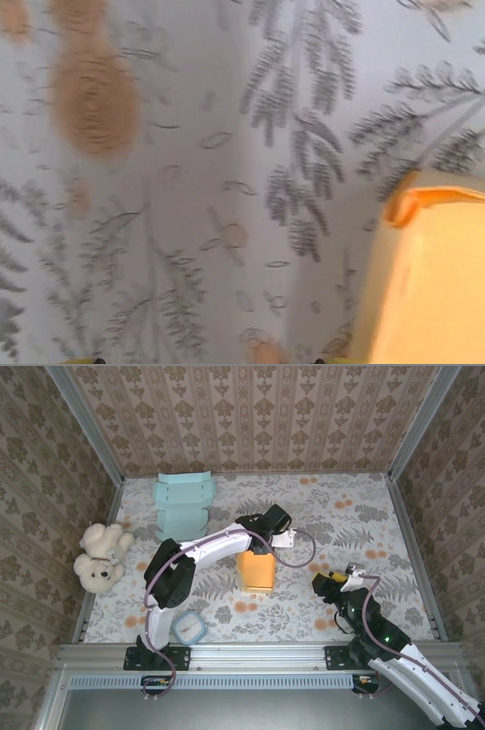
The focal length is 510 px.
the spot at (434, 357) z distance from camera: 161 millimeters
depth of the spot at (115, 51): 189 millimeters
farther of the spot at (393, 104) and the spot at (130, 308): The spot at (130, 308)
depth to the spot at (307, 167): 165 millimeters
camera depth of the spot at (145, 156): 194 millimeters
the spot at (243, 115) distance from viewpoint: 171 millimeters
